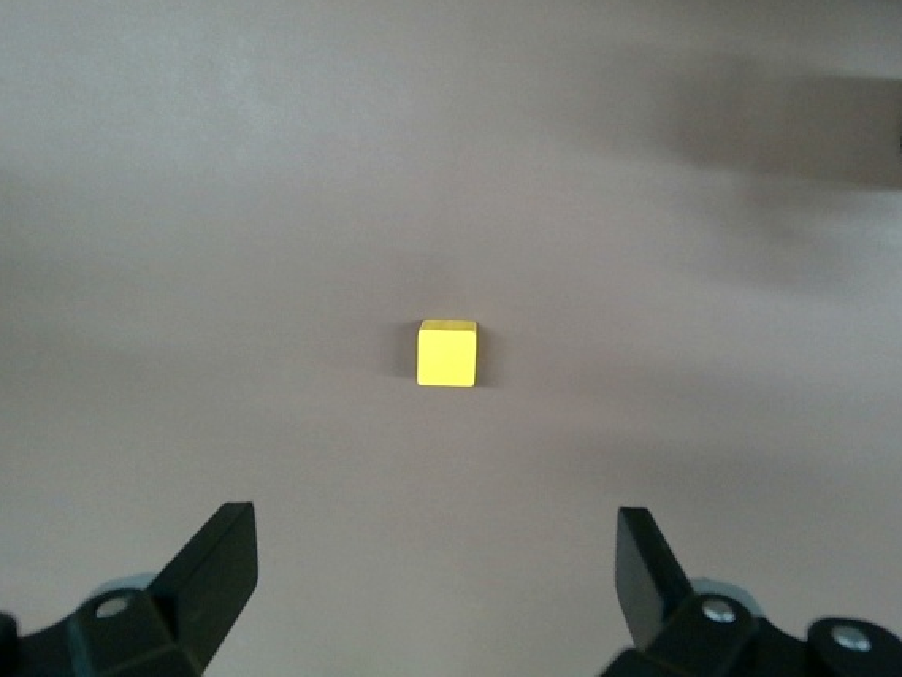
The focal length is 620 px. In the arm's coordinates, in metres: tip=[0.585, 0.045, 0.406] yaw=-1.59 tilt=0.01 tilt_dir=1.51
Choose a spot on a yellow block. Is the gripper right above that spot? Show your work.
Yellow block: at (449, 343)
Going straight down, the gripper lands at: (471, 313)
Offset right in the picture ≈ -0.019 m
Offset up in the picture ≈ -0.018 m
Picture right, in the arm's axes = (cos(yaw), sin(yaw)) = (cos(-1.59), sin(-1.59)) = (-0.019, -1.000)
Picture up, in the arm's axes = (-sin(yaw), cos(yaw)) = (1.000, -0.019)
Move = offset right * picture right + offset up * picture up = -0.019 * (-0.019, -1.000) + (-0.018) * (1.000, -0.019) = (-0.018, 0.019) m
New position = tip + move = (0.585, 0.045) + (-0.018, 0.019) = (0.567, 0.064) m
Distance to move = sqrt((-0.018)^2 + 0.019^2) = 0.026 m
Lined up (within 0.02 m)? 0.026 >= 0.02, so no
